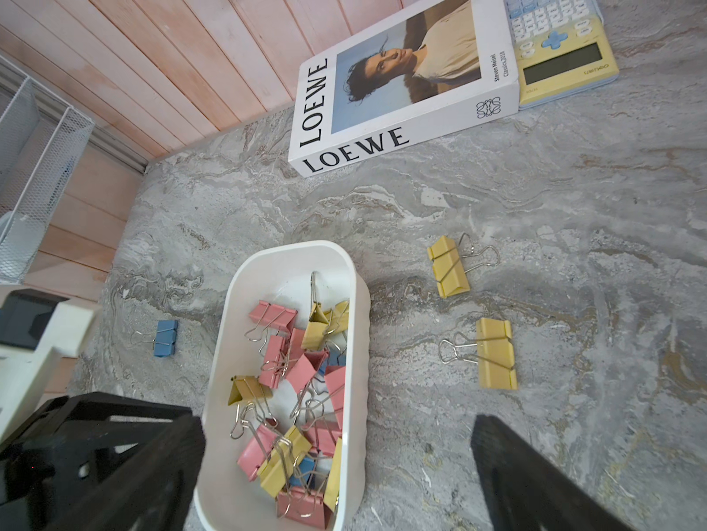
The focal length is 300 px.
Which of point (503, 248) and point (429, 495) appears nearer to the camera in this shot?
point (429, 495)

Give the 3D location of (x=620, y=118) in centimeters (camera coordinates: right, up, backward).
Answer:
(23.6, 12.2, -27.4)

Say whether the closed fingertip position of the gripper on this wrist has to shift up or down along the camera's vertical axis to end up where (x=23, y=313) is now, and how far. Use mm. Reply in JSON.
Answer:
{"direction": "up", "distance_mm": 22}

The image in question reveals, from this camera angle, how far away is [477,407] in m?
0.25

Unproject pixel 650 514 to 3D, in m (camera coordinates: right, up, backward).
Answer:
(0.184, -0.144, -0.195)

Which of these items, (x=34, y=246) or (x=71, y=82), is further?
(x=71, y=82)

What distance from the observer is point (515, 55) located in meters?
0.32

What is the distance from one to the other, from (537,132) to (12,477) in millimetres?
460

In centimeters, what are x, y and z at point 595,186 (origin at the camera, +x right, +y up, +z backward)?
(20.8, 6.3, -26.5)

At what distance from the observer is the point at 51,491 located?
16.6cm

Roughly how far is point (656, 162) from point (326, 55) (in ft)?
1.31

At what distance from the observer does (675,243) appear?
23.2 cm

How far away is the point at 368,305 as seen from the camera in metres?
0.31

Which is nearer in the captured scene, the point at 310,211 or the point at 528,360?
the point at 528,360

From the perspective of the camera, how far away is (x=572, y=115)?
0.29 meters

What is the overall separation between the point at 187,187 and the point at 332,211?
0.37m

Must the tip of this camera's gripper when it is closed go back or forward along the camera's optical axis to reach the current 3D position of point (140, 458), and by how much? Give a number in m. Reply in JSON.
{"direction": "back", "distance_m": 0.027}

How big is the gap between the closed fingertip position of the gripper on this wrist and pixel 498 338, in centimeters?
19.4

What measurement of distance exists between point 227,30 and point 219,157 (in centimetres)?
19.4

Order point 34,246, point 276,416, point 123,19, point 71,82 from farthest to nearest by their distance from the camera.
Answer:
1. point 71,82
2. point 34,246
3. point 123,19
4. point 276,416

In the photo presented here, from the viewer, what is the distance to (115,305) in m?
0.56

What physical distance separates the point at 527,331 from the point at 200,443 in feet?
0.82

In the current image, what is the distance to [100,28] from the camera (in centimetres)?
46.6

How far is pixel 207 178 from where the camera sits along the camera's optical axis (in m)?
0.56

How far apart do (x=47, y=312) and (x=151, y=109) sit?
59.8 cm

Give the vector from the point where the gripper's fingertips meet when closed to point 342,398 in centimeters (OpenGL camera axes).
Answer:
(-0.8, -6.5, -17.9)

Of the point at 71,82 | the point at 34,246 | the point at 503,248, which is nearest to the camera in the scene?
the point at 503,248
